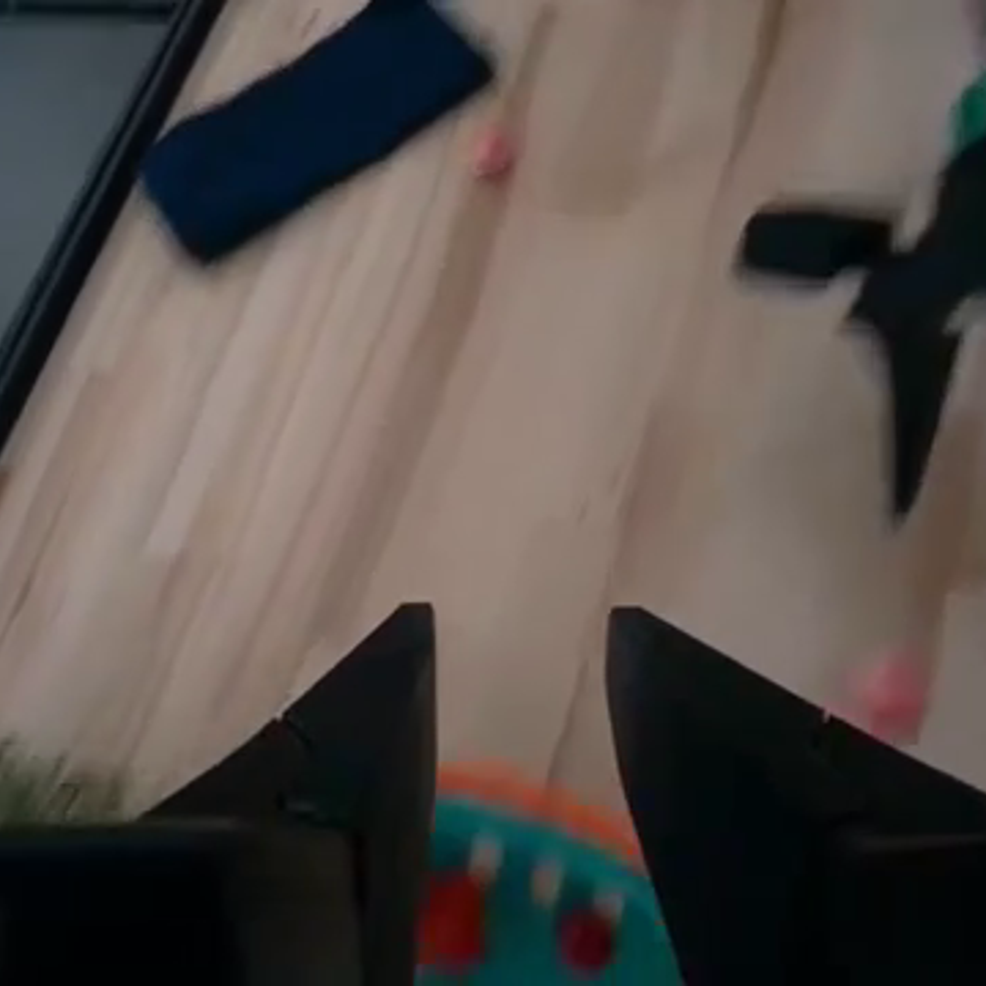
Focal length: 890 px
Centering the tool tip on the red cherry seen at x=450, y=918 calls for a sideways translation of 0.7 cm left.
The distance from the camera to the red cherry seen at x=450, y=918 is 35.4 cm.
To line the gripper up with the red cherry seen at x=450, y=918 in its own frame, it must move 22.3 cm down.
